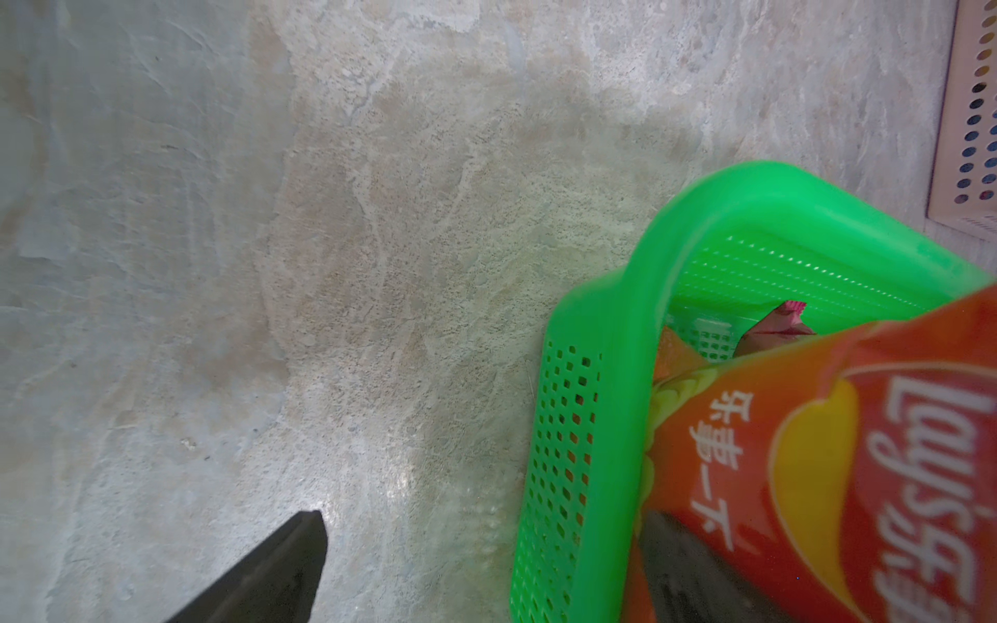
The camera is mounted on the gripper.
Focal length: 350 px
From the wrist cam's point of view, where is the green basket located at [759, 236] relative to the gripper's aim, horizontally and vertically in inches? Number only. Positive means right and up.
+4.5, +2.1
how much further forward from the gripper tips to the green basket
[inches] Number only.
3.2
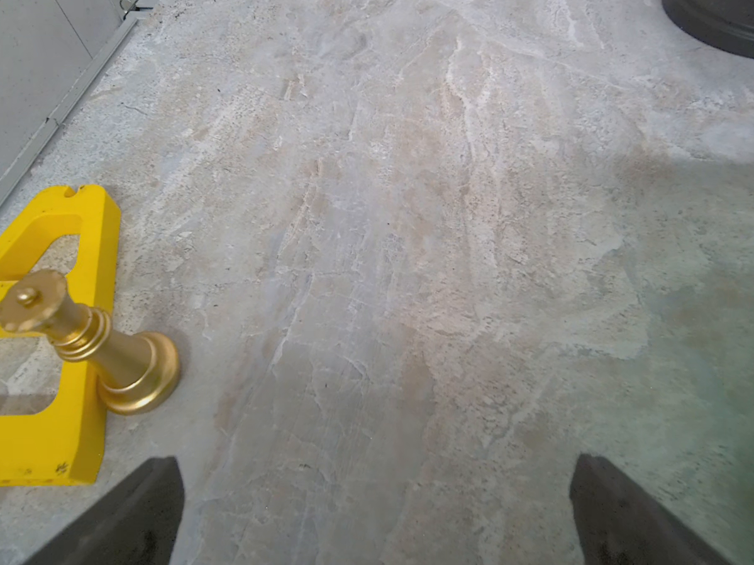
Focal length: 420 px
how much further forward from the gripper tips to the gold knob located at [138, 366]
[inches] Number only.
2.1
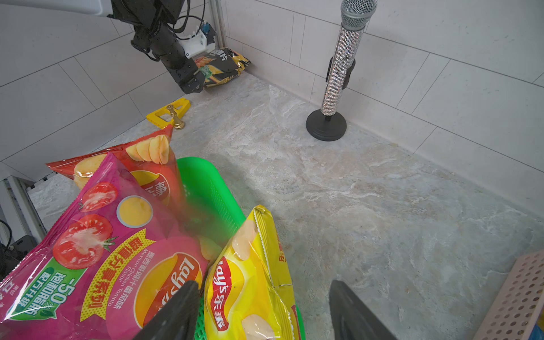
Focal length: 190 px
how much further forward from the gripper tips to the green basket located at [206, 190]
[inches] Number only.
11.0
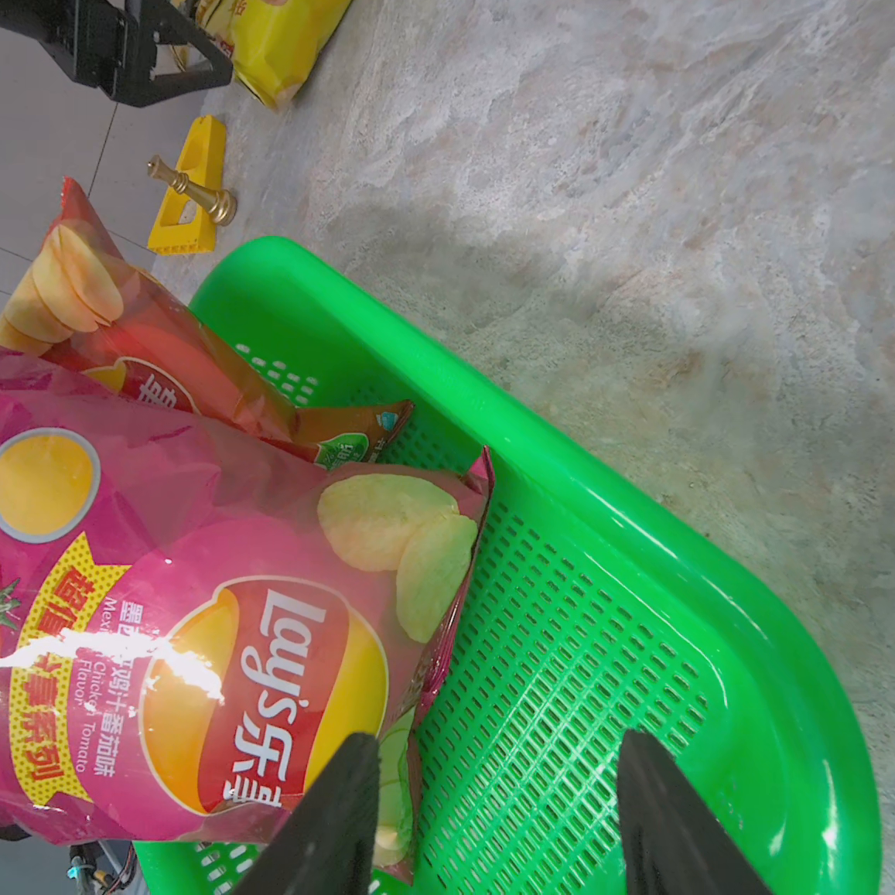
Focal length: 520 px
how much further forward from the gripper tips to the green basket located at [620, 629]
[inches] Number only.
5.0
